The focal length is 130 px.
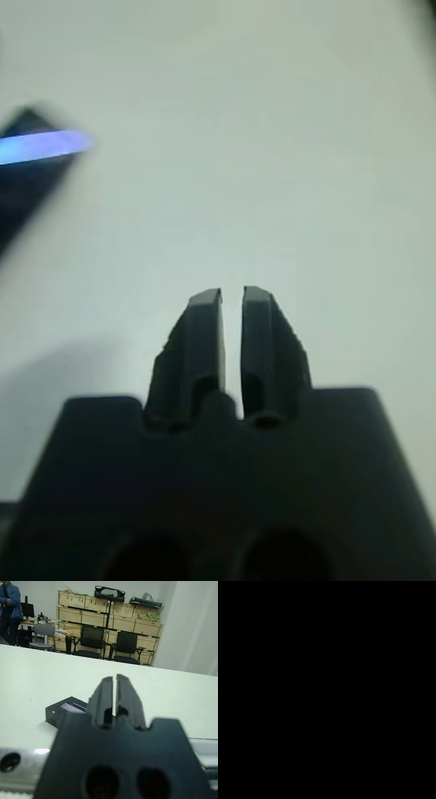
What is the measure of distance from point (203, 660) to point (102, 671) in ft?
9.63

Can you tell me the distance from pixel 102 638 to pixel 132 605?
36.99 inches

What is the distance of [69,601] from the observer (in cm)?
257.1

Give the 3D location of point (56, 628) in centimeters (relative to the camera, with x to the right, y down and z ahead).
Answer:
(-102.0, -120.8, 265.2)

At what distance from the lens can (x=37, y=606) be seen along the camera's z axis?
323.0 cm

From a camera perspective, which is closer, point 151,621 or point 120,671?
point 120,671

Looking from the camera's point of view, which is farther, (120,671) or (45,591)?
(45,591)

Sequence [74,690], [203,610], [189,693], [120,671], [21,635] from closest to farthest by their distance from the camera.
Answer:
[74,690] < [189,693] < [120,671] < [203,610] < [21,635]

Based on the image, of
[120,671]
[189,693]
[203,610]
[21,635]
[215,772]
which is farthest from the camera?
[21,635]

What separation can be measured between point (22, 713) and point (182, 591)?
299.5cm

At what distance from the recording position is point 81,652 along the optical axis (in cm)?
237.3

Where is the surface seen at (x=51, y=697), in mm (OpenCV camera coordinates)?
(-119, 16, 281)

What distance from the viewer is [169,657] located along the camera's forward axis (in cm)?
266.3

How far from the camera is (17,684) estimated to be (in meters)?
0.31

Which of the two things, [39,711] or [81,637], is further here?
[81,637]

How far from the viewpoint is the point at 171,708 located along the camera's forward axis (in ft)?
1.03

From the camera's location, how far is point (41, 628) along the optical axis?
7.735 ft

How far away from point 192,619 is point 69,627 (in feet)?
7.54

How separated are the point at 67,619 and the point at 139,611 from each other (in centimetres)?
141.9

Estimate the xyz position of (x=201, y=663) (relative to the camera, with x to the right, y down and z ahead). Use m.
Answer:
(1.884, -0.543, 2.657)

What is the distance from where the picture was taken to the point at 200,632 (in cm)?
244.0

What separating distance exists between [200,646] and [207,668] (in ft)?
1.64

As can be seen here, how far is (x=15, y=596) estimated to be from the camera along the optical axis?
2.22 m
